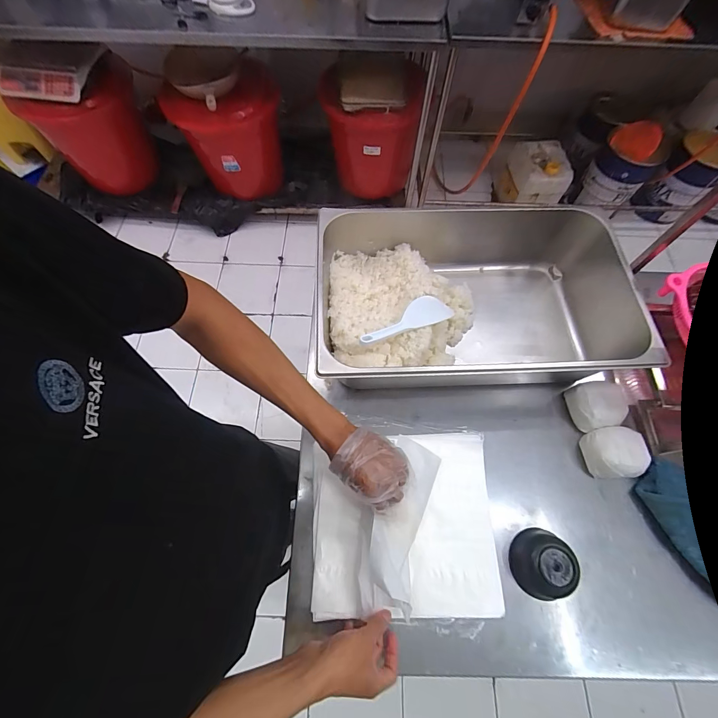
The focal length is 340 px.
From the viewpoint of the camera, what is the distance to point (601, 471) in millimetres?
557

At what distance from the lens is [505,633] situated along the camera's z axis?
48.3cm

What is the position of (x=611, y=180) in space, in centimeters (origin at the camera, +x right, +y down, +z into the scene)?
(125.2, -88.3, 169.7)

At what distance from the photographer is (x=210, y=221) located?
1830 mm

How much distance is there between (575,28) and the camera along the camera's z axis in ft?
4.056

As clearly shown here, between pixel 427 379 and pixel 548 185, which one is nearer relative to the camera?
pixel 427 379

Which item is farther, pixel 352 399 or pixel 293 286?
pixel 293 286

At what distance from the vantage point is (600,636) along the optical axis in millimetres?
488

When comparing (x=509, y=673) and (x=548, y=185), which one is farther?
(x=548, y=185)

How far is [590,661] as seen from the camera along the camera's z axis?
0.478 meters

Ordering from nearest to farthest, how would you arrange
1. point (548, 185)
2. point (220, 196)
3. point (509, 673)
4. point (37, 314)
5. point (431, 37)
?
point (37, 314), point (509, 673), point (431, 37), point (548, 185), point (220, 196)

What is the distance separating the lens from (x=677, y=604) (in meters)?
0.505

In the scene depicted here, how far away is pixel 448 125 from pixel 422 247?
1.953 m

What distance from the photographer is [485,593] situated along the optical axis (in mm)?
498

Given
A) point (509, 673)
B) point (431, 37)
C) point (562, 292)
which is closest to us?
point (509, 673)

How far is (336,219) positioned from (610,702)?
1.707m

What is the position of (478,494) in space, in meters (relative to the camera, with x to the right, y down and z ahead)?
(0.192, 0.218, 0.552)

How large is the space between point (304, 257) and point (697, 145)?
6.256ft

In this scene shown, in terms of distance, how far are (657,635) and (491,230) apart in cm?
68.2

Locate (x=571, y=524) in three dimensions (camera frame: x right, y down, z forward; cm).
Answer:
(34.0, 26.4, 54.8)

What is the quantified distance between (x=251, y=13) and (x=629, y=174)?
5.812 feet

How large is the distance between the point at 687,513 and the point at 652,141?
198.5 centimetres

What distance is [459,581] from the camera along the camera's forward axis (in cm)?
50.9
